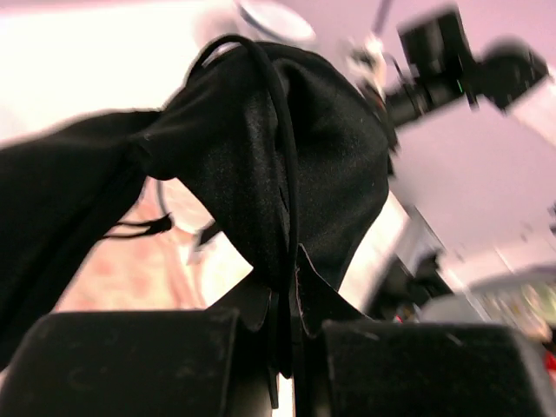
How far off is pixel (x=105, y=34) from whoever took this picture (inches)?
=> Close to 21 inches.
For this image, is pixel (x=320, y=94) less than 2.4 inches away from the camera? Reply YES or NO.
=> NO
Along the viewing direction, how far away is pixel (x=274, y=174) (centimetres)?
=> About 11 centimetres from the camera.
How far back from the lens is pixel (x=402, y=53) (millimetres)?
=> I'd say 756 millimetres.
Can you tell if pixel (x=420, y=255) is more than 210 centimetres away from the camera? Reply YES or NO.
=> NO
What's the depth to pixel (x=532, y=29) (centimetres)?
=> Close to 60 centimetres.
